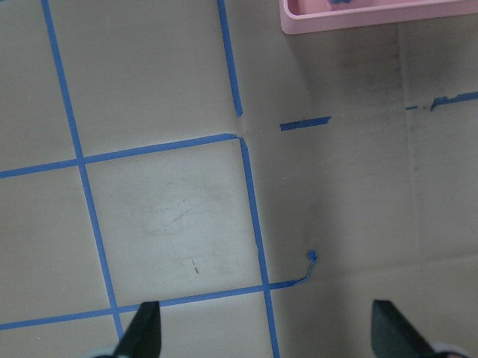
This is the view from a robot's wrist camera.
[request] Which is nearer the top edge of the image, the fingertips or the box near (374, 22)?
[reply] the box near (374, 22)
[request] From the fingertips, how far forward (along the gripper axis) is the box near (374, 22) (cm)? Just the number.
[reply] 31.5
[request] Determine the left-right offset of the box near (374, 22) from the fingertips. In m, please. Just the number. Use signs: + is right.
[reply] 0.162
